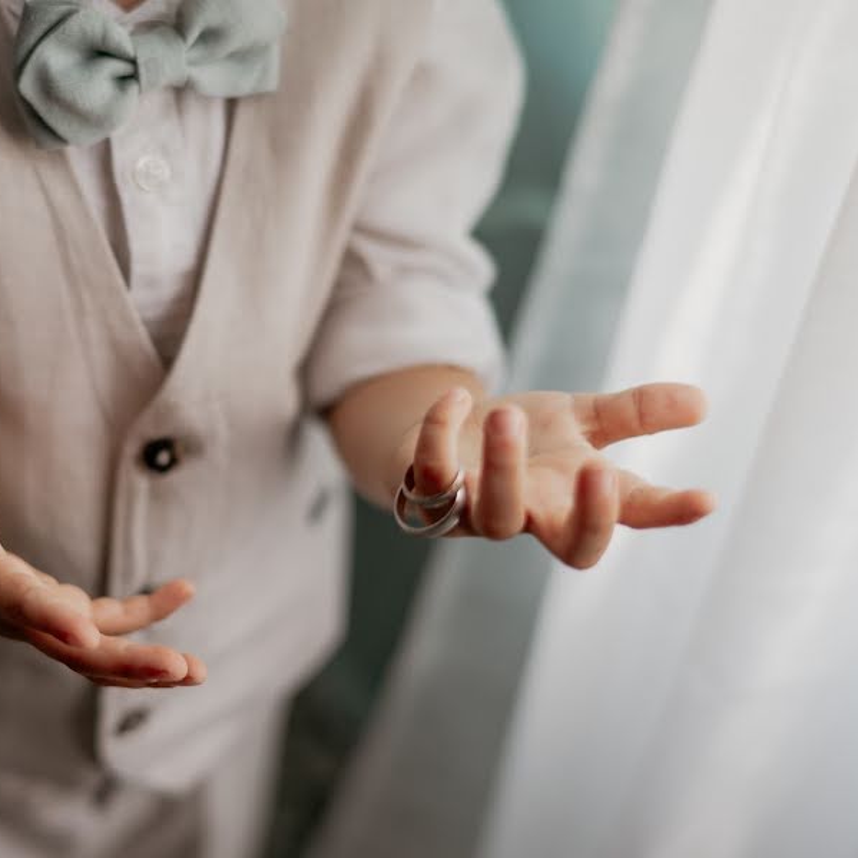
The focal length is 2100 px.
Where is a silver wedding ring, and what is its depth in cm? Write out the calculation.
Location: (430, 503)
Endpoints: (394, 512), (464, 500)
Span in pixels = √((464 - 394)² + (512 - 500)²) = 71 px
True span ≈ 2.1 cm
Depth = focal length · true span / span in pixels = 2100 · 2.1 / 71 = 62.1 cm
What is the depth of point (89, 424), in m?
0.728
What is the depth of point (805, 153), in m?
0.656
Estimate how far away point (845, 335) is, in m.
0.640
